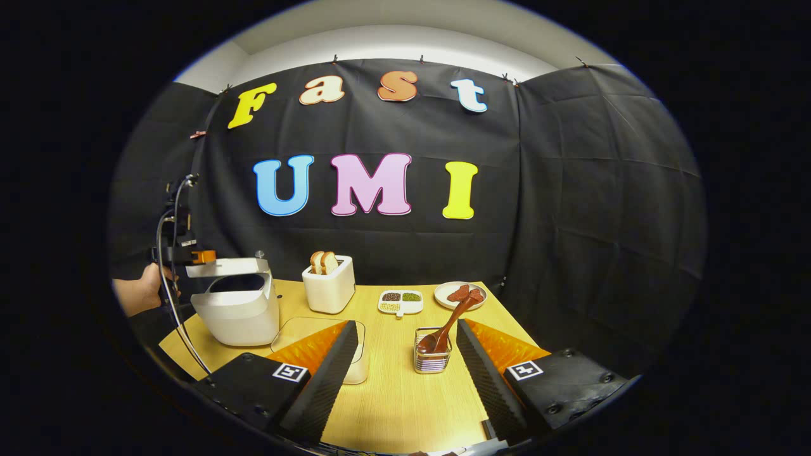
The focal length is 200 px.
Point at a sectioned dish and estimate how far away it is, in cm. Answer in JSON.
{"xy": [401, 302], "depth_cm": 67.5}
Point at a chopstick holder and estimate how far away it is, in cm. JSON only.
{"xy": [433, 356], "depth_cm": 34.0}
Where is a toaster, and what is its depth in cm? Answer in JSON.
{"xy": [329, 285], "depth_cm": 57.1}
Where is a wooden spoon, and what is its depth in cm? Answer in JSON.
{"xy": [447, 326], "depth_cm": 38.9}
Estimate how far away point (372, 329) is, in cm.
53.5
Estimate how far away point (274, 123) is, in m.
0.681
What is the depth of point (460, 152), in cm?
88.9
